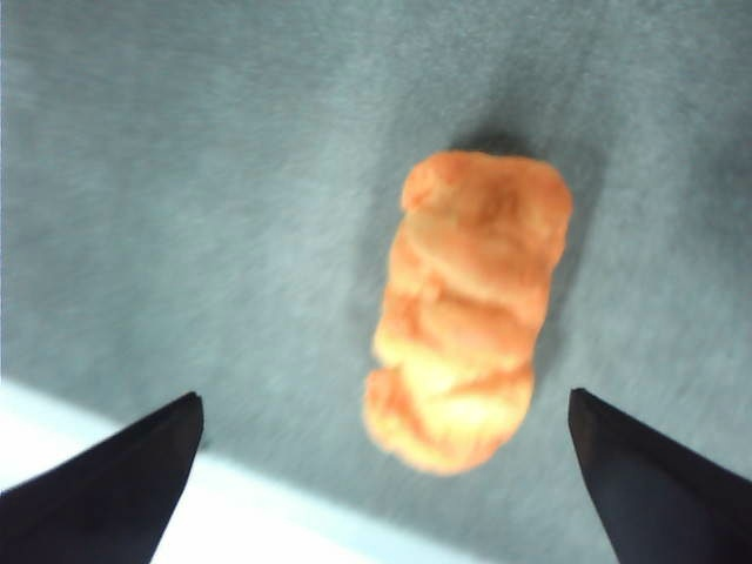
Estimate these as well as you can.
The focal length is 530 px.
sideways move needed to align with the bread loaf at pixel (469, 308), in cm? Tell me briefly. Should be 2.5 cm to the right.
Give the up/down error between the gripper's forward axis and the bread loaf at pixel (469, 308), measured in the wrist camera view. Measure in cm. Tell me briefly. It's 0.5 cm up.
What's the distance to the bread loaf at pixel (469, 308) from the camera position, in cm? Tell me briefly. Estimated at 16.4 cm.
